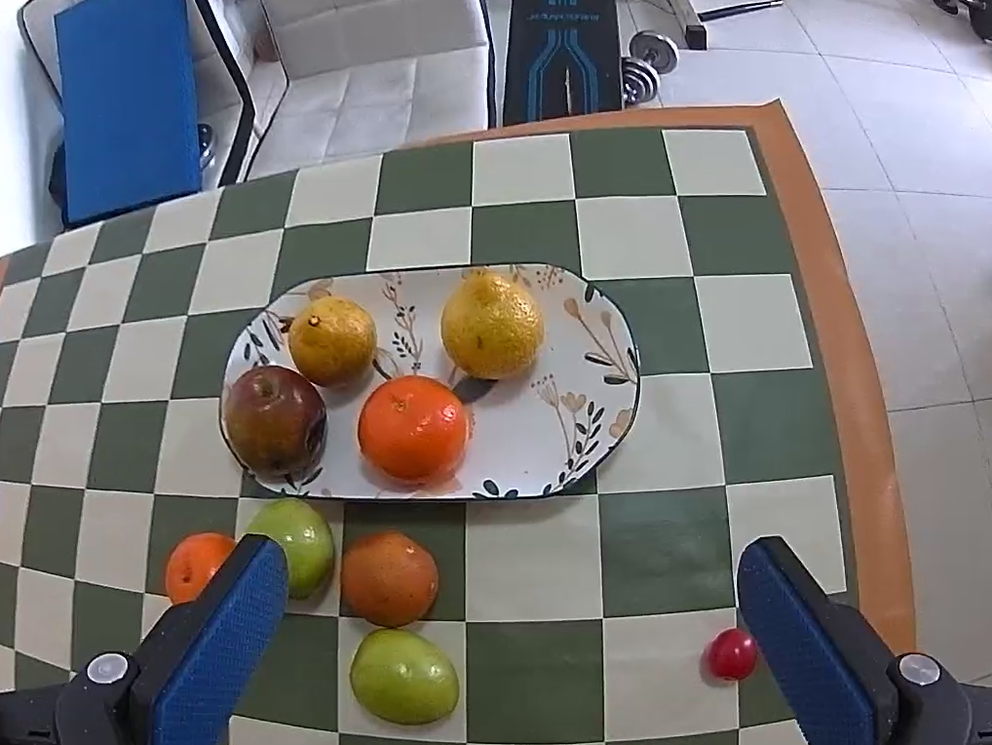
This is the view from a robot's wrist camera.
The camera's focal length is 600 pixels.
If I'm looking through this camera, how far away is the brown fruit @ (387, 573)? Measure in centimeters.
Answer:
30.7 centimeters
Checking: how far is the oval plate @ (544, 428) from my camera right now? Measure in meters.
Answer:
0.377 meters
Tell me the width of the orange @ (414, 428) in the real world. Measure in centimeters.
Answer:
6.4 centimeters
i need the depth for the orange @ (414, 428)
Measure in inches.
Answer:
13.2 inches
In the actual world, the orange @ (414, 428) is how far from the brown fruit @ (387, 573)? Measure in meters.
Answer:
0.083 meters
